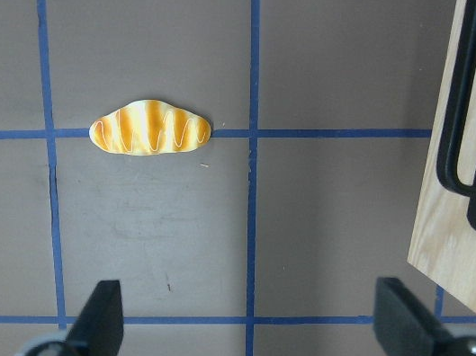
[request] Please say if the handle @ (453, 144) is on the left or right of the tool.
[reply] Right!
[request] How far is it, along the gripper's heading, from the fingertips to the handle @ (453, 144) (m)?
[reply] The handle @ (453, 144) is 0.110 m ahead.
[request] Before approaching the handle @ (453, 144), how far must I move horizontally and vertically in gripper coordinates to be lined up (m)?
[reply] Move 0.129 m to the right and 0.042 m up.
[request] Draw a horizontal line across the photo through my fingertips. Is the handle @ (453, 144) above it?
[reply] Yes.
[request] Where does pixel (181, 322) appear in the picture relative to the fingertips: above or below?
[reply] Pixel (181, 322) appears below the fingertips in the picture.
